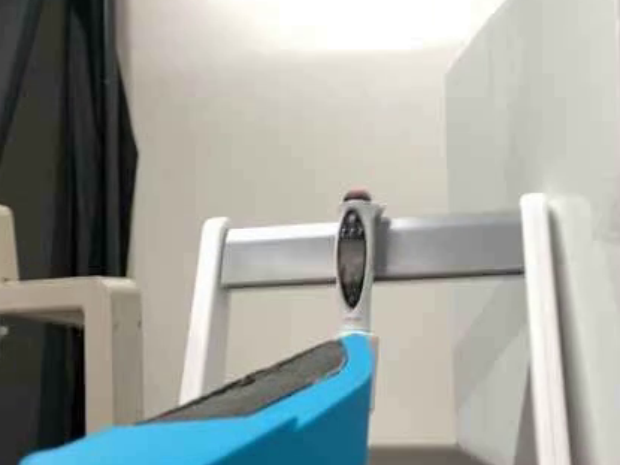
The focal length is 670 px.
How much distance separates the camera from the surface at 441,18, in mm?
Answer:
Close to 1103 mm.
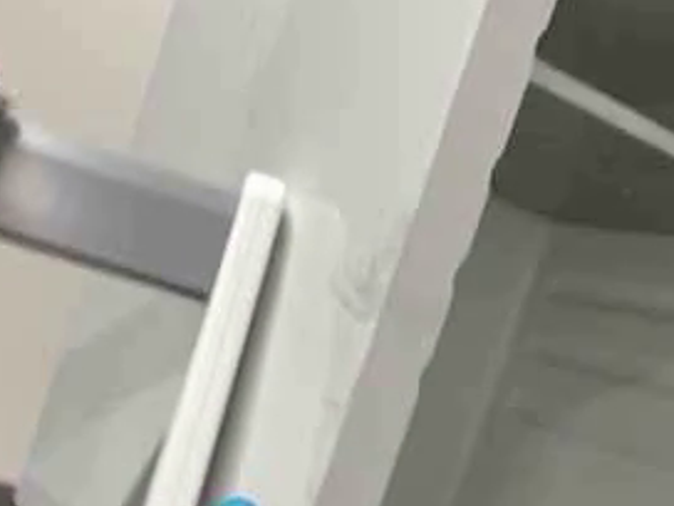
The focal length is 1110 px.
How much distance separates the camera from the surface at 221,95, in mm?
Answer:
Close to 612 mm.
